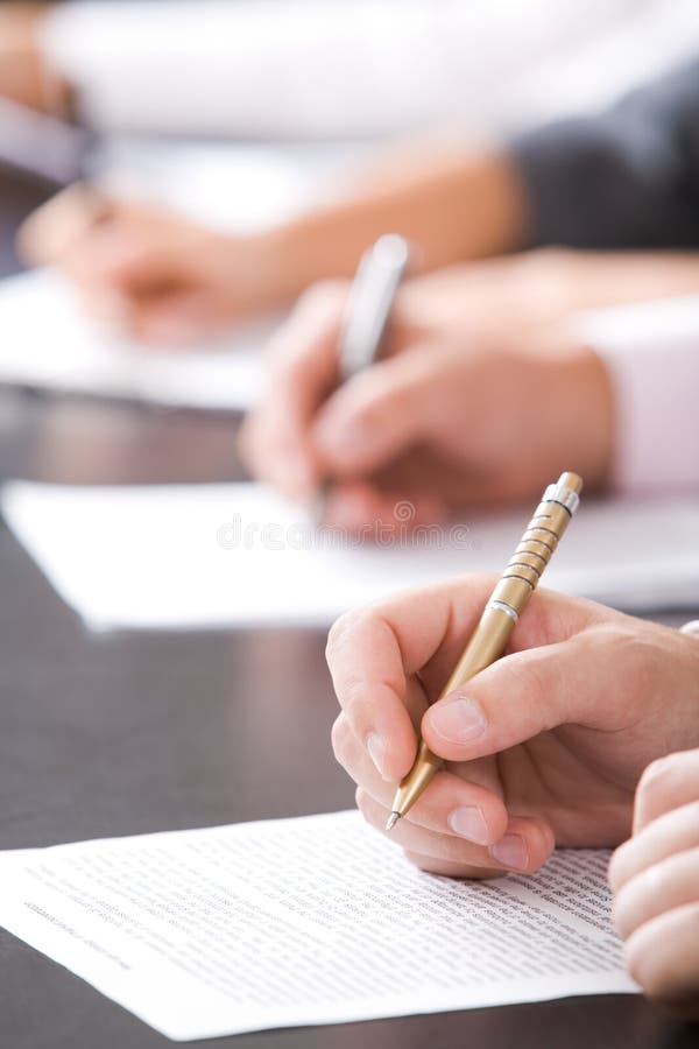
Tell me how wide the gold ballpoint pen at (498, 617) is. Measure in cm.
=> 1.1
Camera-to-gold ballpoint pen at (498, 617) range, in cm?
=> 71.3
